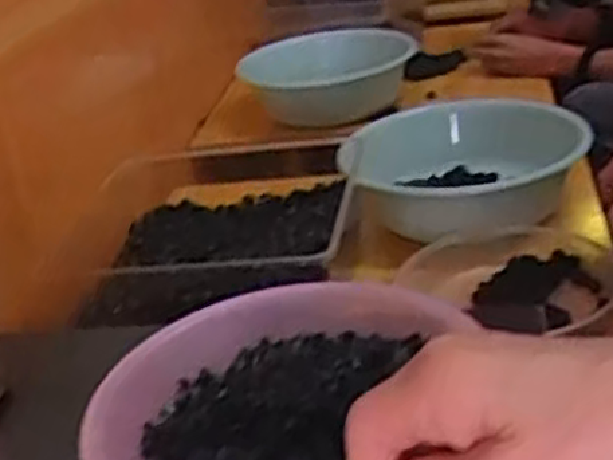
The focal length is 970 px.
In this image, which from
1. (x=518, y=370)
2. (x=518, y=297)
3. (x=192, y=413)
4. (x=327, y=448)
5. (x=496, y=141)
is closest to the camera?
(x=518, y=370)

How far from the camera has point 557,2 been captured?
258.2 centimetres

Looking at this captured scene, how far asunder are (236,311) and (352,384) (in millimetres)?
115

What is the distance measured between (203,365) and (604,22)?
1604 millimetres

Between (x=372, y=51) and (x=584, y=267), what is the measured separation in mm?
871

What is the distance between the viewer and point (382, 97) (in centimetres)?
167.5

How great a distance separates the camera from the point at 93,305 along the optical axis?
3.153ft

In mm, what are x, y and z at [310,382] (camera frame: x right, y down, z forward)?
(2, 69, 437)

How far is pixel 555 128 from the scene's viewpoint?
1337mm

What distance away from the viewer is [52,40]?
1782mm

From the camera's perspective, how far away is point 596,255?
110.5 cm

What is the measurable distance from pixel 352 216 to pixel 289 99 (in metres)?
0.480

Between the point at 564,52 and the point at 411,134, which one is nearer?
the point at 411,134

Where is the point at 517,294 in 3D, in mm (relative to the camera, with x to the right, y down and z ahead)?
(232, 71, 1072)

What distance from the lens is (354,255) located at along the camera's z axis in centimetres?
125.0

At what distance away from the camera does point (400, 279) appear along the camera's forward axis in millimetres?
1134

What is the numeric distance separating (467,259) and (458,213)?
6.3cm

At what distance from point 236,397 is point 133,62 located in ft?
4.541

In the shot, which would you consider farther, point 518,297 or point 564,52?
point 564,52

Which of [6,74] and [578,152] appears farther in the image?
[6,74]

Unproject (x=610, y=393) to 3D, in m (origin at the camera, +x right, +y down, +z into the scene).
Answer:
(0.095, 0.051, 0.303)

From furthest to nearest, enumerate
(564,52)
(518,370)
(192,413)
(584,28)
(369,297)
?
1. (584,28)
2. (564,52)
3. (369,297)
4. (192,413)
5. (518,370)

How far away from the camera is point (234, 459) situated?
43.2 cm
